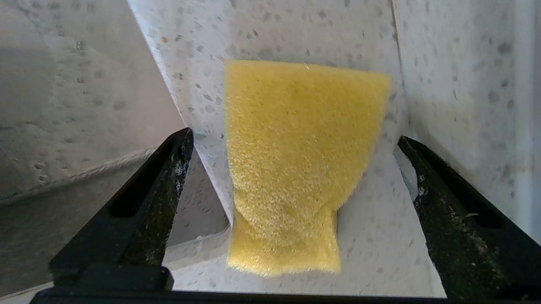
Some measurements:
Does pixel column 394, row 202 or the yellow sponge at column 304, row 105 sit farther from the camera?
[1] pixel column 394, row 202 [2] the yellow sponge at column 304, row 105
[1]
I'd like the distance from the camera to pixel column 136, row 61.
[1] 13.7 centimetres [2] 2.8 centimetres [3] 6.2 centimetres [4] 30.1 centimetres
[4]
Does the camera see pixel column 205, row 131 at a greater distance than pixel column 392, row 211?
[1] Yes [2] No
[2]
